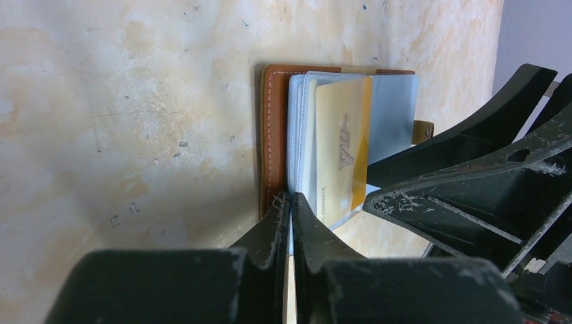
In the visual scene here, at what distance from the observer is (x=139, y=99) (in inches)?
3.78

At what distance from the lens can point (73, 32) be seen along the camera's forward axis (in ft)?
0.26

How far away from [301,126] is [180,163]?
0.06 metres

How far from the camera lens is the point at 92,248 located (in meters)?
0.09

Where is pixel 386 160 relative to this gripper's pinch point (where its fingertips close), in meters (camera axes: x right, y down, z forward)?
(0.065, -0.020, 0.050)

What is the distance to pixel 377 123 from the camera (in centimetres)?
19.6

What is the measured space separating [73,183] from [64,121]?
0.061 ft

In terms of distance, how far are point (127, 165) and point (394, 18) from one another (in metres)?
0.20

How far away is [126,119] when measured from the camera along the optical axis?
0.09 metres

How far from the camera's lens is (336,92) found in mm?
153

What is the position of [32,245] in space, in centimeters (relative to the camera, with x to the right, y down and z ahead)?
(-7.4, 2.4, 8.3)

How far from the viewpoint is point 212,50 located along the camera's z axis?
111 mm

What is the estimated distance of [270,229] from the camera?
9.4 centimetres

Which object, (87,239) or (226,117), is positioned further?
(226,117)

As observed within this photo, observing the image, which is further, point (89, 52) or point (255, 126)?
point (255, 126)

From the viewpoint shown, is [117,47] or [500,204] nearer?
[117,47]

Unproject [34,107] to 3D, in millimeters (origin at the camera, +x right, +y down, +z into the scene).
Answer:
(-69, -15, 77)

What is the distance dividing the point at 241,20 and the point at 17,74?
7.5 centimetres

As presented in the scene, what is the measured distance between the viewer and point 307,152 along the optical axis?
0.15m

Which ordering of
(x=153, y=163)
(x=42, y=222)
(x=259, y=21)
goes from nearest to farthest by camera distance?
(x=42, y=222)
(x=153, y=163)
(x=259, y=21)

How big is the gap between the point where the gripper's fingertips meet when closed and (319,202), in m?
0.02

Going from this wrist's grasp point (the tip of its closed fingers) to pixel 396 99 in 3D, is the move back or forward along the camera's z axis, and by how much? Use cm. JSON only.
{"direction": "forward", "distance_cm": 6.0}

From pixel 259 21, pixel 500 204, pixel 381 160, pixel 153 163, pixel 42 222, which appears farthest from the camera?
pixel 381 160

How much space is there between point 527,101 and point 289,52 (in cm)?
14.4

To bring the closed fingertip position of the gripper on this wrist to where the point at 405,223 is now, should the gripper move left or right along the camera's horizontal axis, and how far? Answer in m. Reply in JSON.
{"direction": "right", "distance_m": 0.066}

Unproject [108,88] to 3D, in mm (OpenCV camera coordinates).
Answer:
(-56, -23, 89)
